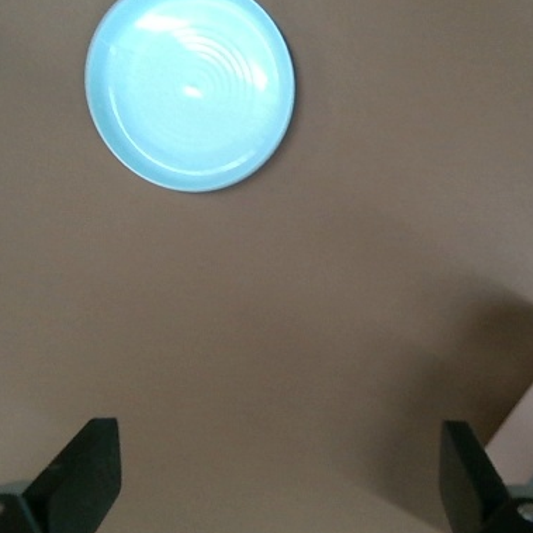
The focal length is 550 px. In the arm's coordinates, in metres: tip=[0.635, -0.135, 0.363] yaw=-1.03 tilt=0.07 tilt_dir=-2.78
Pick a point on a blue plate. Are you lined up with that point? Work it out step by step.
Blue plate: at (191, 82)
Going straight down, the gripper lands at: (308, 250)
Gap right in the image ≈ -0.101 m
Gap up in the image ≈ 0.159 m
Image right, in the arm's axes = (cos(yaw), sin(yaw)) = (cos(-1.03), sin(-1.03)) = (0.515, -0.857)
Image up, in the arm's axes = (-sin(yaw), cos(yaw)) = (0.857, 0.515)
Move = gap right · image right + gap up · image up = -0.101 · (0.515, -0.857) + 0.159 · (0.857, 0.515) = (0.084, 0.168) m
New position = tip + move = (0.635, -0.135) + (0.084, 0.168) = (0.719, 0.033) m
Distance to move = √(0.084² + 0.168²) = 0.188 m
Lined up (within 0.02 m)? 0.188 ≥ 0.02, so no
